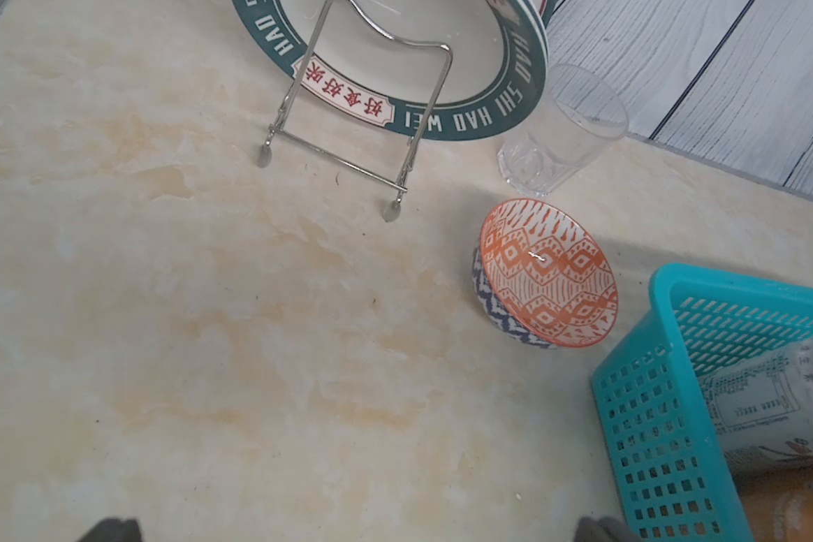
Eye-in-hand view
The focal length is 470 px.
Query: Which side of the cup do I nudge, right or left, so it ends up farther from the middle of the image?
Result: Left
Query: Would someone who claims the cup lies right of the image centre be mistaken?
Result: No
